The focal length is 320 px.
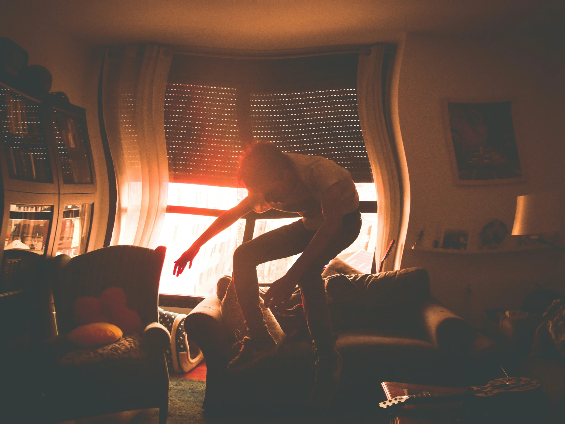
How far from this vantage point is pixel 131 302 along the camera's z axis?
210cm

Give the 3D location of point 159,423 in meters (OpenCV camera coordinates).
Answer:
(-0.66, 1.14, 1.76)

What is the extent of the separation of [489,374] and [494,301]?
42.9 inches

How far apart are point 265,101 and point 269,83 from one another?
7.1 inches

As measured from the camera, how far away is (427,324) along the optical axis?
2.06 metres

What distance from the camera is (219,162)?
3.34 meters

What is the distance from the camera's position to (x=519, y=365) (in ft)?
6.14

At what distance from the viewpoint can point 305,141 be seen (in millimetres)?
3250

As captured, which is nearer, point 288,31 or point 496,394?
point 496,394

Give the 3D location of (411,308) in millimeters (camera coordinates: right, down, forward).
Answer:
(938, 695, 2310)

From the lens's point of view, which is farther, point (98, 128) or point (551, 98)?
point (98, 128)

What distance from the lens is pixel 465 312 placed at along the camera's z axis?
272 centimetres

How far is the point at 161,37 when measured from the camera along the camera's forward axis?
299cm

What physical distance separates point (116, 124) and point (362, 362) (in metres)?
3.05

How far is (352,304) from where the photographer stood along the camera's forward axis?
235cm

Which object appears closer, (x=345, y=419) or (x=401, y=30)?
(x=345, y=419)

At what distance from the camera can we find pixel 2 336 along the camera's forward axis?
2.01 meters

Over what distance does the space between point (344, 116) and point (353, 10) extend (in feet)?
3.09

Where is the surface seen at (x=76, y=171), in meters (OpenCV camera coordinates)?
(-1.66, -0.33, 2.67)

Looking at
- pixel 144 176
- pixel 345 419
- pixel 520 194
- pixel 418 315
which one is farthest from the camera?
pixel 144 176

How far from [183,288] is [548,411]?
305cm

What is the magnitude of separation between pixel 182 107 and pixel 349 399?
9.63ft

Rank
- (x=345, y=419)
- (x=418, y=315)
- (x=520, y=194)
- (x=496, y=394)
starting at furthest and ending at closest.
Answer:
(x=520, y=194) > (x=418, y=315) > (x=345, y=419) > (x=496, y=394)
